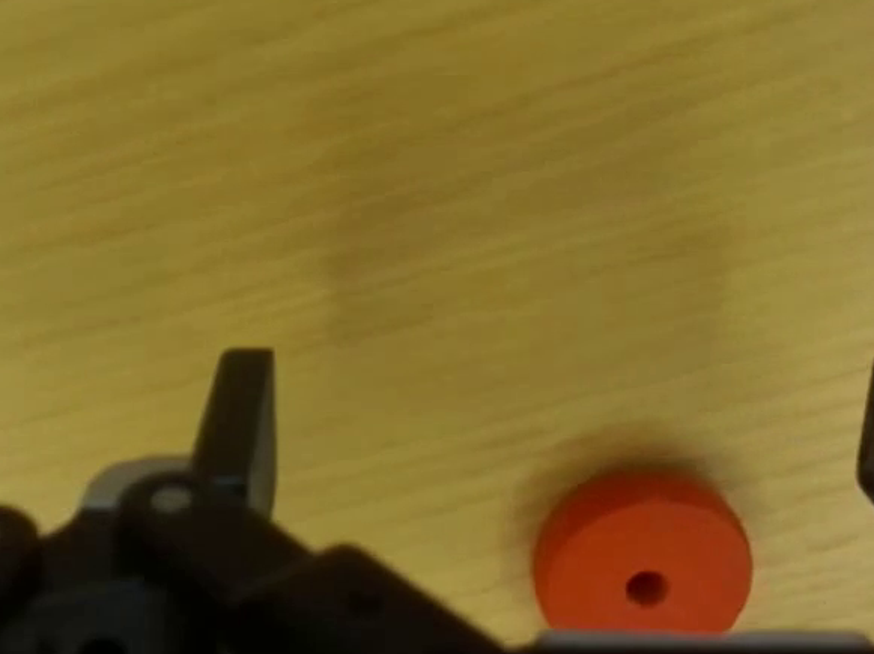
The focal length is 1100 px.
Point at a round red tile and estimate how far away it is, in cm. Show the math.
Location: (643, 548)
Edges: (536, 549), (750, 553)
Size in the image = sqrt((750 - 536)**2 + (553 - 549)**2) = 214 px
Physical size ~ 3.6 cm
Distance = focal length * physical size / size in the image = 1100 * 3.6 / 214 = 18.5 cm
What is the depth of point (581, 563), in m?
0.188
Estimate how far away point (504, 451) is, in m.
0.191
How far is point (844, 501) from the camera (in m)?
0.196
